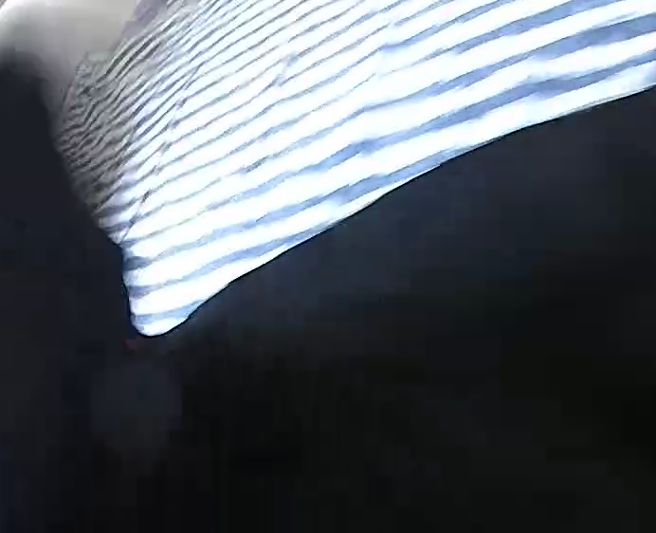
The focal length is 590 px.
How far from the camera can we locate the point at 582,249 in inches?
6.98

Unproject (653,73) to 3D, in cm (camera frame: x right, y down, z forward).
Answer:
(11.8, -7.9, 18.7)

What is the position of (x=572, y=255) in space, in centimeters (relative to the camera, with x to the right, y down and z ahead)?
(7.9, -0.6, 18.0)

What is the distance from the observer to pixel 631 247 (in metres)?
0.166

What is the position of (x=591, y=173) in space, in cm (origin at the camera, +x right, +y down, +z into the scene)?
(8.9, -3.6, 18.6)

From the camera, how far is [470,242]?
208mm

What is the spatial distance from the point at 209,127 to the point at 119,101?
215 millimetres

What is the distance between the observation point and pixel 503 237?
0.200 m

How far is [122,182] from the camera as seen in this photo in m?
0.452

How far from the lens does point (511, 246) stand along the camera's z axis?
0.196 metres

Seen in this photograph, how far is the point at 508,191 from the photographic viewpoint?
20.6cm

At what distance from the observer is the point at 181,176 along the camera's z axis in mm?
390

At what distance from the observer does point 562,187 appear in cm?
19.1
